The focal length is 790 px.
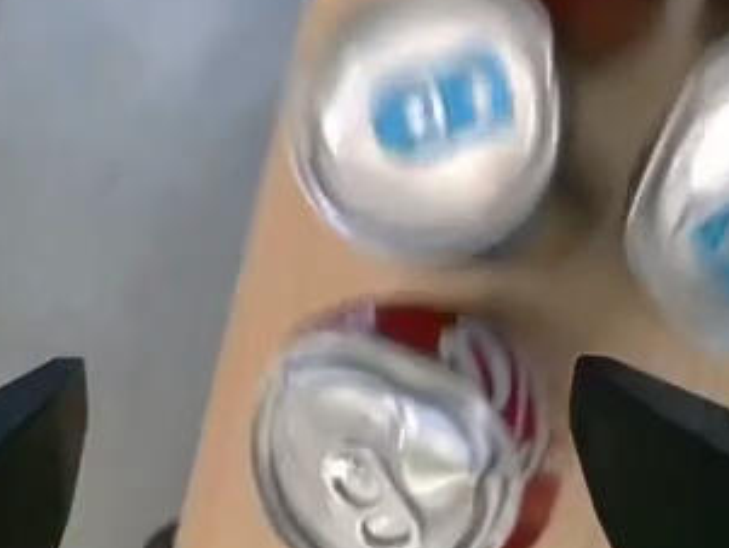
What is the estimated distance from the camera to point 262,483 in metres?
0.16

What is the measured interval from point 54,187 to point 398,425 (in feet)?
5.01

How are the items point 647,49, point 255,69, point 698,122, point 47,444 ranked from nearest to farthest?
point 47,444
point 698,122
point 647,49
point 255,69

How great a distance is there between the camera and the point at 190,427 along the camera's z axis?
55.43 inches

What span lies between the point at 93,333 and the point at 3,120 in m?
0.51

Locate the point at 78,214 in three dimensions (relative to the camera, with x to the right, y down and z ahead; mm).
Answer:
(-572, -118, 1495)

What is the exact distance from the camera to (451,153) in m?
0.14

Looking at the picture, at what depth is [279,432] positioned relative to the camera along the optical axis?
0.505 feet

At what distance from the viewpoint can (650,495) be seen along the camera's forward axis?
0.09 m

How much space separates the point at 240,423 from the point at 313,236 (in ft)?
0.25

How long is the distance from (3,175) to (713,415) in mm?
1696

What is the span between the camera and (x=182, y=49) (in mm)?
1415

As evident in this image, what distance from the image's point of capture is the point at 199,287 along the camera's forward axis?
55.15 inches

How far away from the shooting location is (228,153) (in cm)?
138.2

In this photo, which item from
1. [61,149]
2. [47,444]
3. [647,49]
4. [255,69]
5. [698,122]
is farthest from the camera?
[61,149]

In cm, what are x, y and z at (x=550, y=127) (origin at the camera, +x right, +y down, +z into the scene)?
(2.9, -2.4, 13.3)

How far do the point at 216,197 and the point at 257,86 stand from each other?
211mm

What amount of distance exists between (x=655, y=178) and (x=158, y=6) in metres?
1.47

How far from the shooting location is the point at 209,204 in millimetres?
1395

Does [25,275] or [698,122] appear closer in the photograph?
[698,122]

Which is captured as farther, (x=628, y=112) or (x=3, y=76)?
(x=3, y=76)

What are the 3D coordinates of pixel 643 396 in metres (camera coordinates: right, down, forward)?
(0.031, 0.014, 0.095)

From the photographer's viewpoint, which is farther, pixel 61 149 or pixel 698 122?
pixel 61 149
